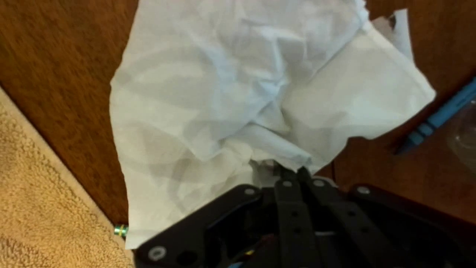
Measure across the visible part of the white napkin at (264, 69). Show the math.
Physical size: about 13.8 cm
Edge pixels: (113, 134), (371, 24)
Size in the image = sqrt((371 - 113)^2 + (134 - 24)^2) = 280 px
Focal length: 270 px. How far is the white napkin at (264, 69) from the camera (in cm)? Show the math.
Distance = focal length * physical size / size in the image = 270 * 13.8 / 280 = 13.3 cm
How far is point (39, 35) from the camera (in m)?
0.127
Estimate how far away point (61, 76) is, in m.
0.136
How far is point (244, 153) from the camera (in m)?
0.143
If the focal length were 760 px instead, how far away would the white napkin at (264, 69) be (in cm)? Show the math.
Distance = focal length * physical size / size in the image = 760 * 13.8 / 280 = 37.5 cm
